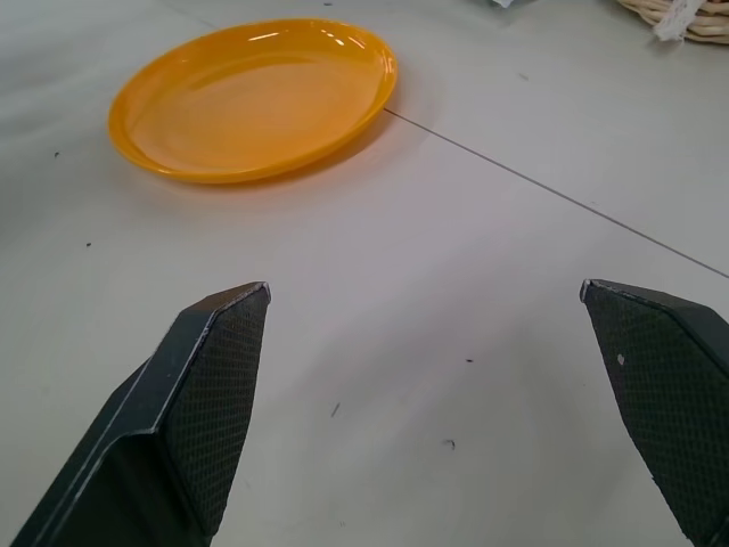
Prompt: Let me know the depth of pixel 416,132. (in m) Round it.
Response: Pixel 416,132 is at a depth of 0.29 metres.

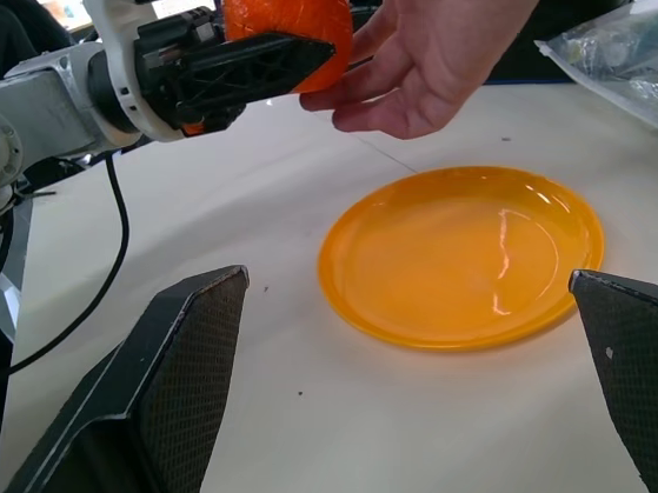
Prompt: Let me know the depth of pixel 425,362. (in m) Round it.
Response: Pixel 425,362 is at a depth of 0.27 metres.

